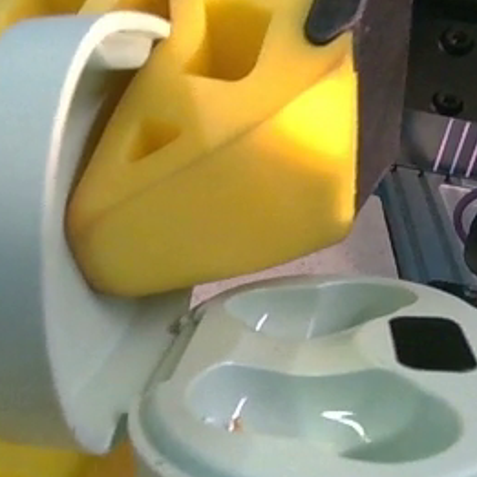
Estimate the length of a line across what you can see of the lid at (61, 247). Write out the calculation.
Actual size ≈ 4.1 cm
Opposite edges: (46, 20), (76, 448)
Size in pixels = √((76 − 46)² + (448 − 20)²) = 429 px
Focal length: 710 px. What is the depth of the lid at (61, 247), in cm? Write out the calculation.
Distance from the camera = focal length × actual size / size in pixels = 710 × 4.1 / 429 = 6.8 cm
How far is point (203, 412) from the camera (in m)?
0.063
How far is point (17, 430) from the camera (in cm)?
6.6
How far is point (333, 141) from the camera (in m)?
0.082
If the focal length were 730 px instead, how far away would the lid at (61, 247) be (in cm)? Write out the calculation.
Distance from the camera = focal length × actual size / size in pixels = 730 × 4.1 / 429 = 7.0 cm
